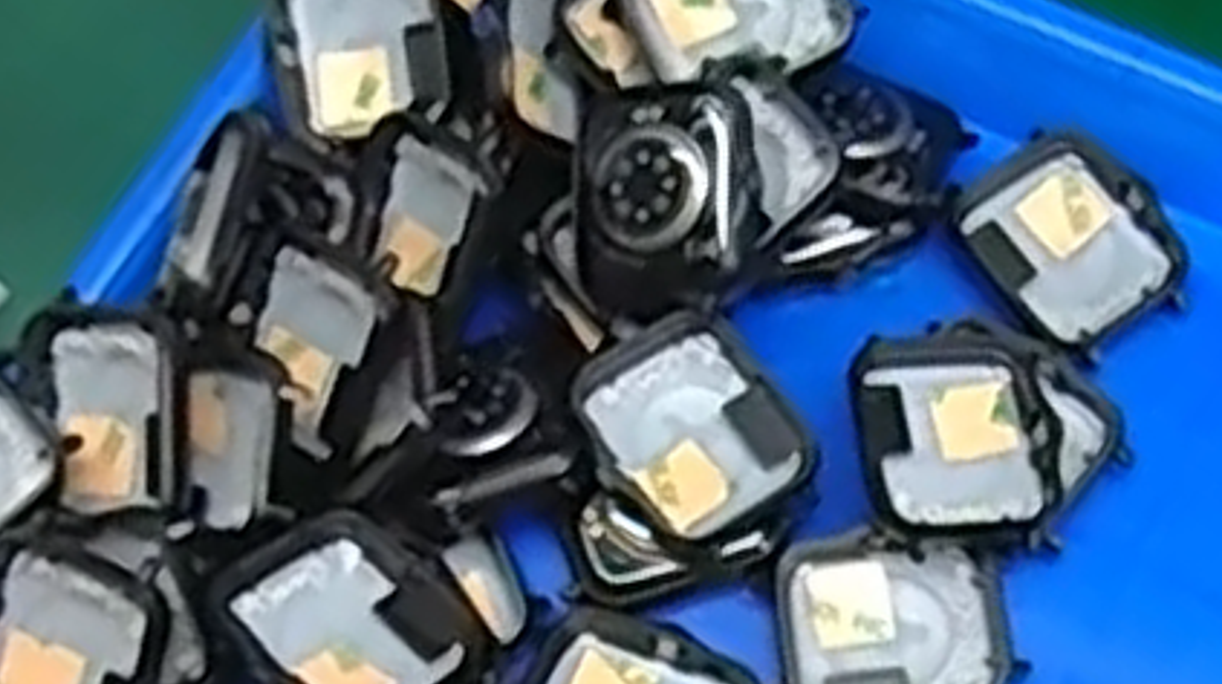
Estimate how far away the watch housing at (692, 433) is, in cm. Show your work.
Edges: (623, 339), (756, 531)
Real size ≈ 4.6 cm
Size in the image = sqrt((756 - 623)^2 + (531 - 339)^2) = 234 px
Focal length ≈ 1940 px
Distance = focal length * real size / size in the image = 1940 * 4.6 / 234 = 38.1 cm
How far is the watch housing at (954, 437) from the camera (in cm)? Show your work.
Edges: (951, 330), (951, 537)
Real size ≈ 4.0 cm
Size in the image = 537 - 330 = 207 px
Distance = focal length * real size / size in the image = 1940 * 4.0 / 207 = 37.5 cm
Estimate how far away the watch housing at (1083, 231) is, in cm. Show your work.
Edges: (1008, 155), (1133, 326)
Real size ≈ 4.4 cm
Size in the image = sqrt((1133 - 1008)^2 + (326 - 155)^2) = 212 px
Distance = focal length * real size / size in the image = 1940 * 4.4 / 212 = 40.3 cm
